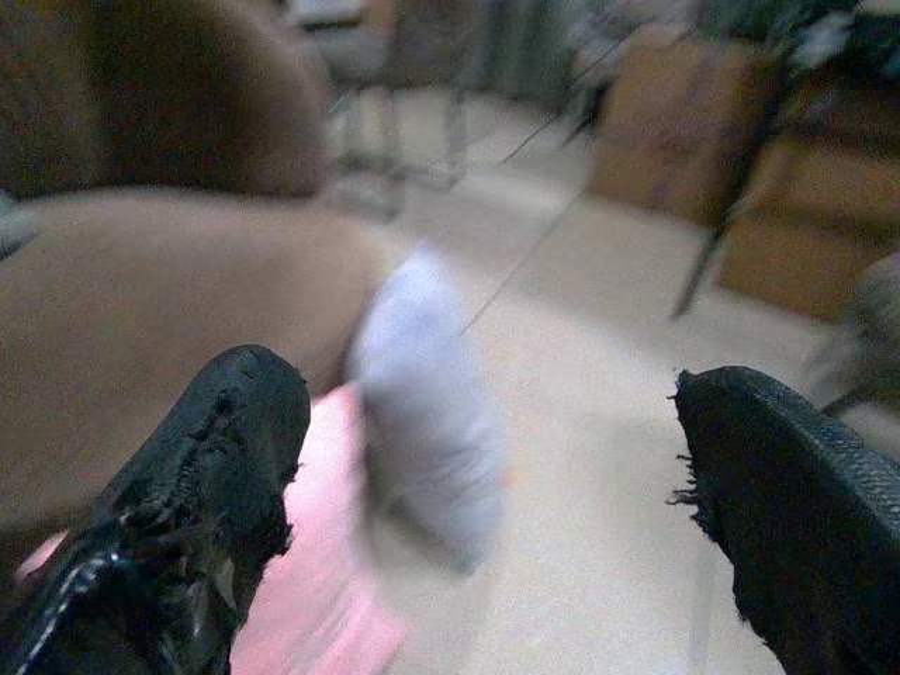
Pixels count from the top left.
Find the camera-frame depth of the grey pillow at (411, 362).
24.2 inches.
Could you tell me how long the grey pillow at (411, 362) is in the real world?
15.6 inches.
